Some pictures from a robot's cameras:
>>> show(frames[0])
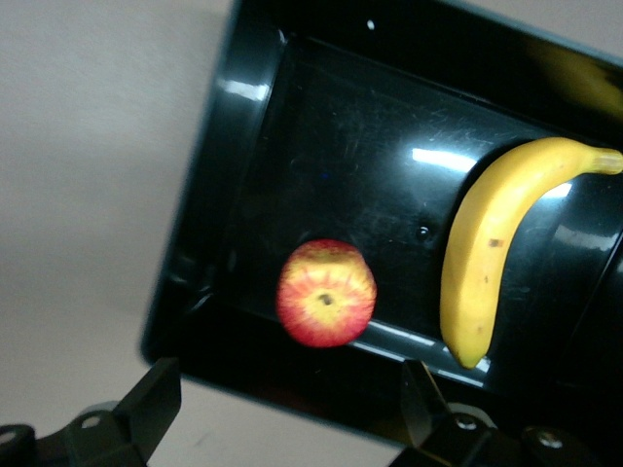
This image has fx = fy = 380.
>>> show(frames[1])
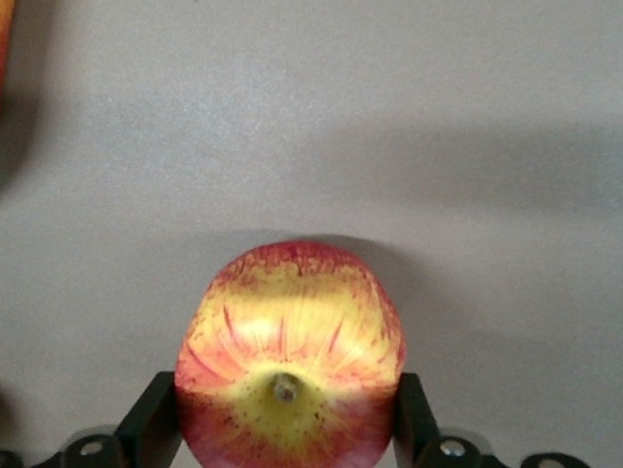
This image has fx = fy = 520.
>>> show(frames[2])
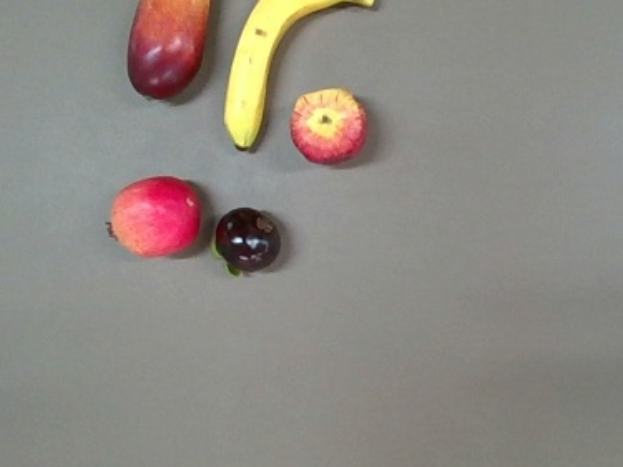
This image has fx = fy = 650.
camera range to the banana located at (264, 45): 610 mm
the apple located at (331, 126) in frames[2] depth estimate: 575 mm
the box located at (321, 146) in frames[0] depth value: 292 mm
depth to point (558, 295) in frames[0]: 307 mm
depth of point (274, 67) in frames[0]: 281 mm
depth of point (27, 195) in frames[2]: 687 mm
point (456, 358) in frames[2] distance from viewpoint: 624 mm
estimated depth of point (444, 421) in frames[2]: 627 mm
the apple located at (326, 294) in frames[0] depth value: 243 mm
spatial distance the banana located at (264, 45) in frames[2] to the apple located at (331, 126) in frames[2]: 104 mm
